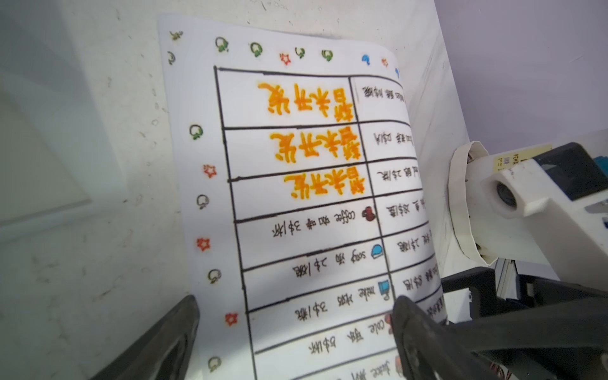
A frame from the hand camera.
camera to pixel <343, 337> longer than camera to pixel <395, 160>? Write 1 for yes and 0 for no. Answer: 0
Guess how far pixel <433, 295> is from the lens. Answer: 150 mm from the camera.
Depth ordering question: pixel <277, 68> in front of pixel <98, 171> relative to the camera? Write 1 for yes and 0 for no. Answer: 0
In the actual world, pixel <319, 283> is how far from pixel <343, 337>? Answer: 34 mm
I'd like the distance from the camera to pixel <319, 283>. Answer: Pixel <319, 283> sits about 125 mm away.
